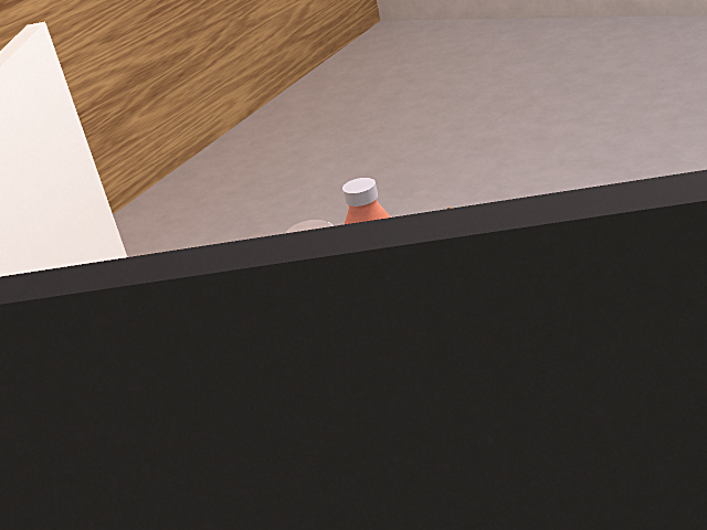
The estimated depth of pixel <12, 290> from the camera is 368 millimetres.
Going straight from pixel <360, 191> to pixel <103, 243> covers 373 millimetres.
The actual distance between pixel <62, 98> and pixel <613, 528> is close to 900 millimetres.
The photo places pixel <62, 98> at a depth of 1154 millimetres.
